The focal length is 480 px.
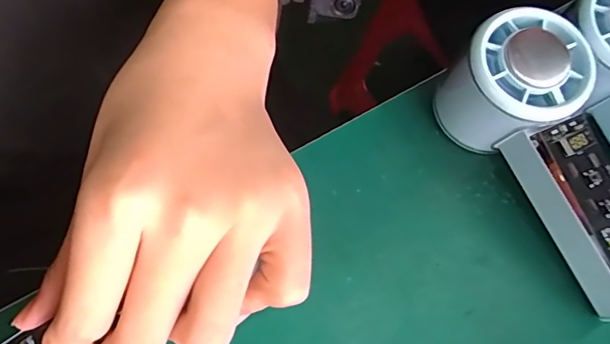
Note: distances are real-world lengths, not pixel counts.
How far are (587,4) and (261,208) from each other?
0.671 ft

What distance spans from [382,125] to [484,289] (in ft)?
0.34

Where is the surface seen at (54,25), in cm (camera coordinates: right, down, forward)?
(-14.6, -8.5, 27.2)

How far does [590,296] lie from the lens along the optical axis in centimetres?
24.6

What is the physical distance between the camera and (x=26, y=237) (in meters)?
0.39

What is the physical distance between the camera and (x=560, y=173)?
234 mm

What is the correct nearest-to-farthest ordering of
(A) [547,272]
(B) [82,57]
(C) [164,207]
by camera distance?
(C) [164,207], (A) [547,272], (B) [82,57]

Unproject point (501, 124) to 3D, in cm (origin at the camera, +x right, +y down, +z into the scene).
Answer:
(9.5, -2.3, 24.0)

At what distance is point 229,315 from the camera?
0.539ft

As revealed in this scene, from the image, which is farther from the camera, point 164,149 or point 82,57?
point 82,57

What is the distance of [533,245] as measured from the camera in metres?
0.26

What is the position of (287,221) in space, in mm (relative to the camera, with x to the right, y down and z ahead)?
(-7, 18, 177)

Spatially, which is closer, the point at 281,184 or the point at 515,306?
the point at 281,184

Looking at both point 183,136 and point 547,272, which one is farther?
point 547,272

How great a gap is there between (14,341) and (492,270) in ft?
0.75

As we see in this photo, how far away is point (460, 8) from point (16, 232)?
1.611 feet

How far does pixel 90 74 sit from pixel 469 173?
24.0 centimetres

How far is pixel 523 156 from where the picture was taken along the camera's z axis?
0.24m

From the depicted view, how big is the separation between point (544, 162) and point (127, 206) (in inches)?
7.54

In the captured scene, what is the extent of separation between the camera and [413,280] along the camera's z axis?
254 mm

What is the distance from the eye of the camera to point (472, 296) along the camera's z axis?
9.96 inches

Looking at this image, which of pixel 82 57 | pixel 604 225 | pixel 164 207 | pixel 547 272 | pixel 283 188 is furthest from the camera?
pixel 82 57

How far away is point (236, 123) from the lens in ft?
0.62
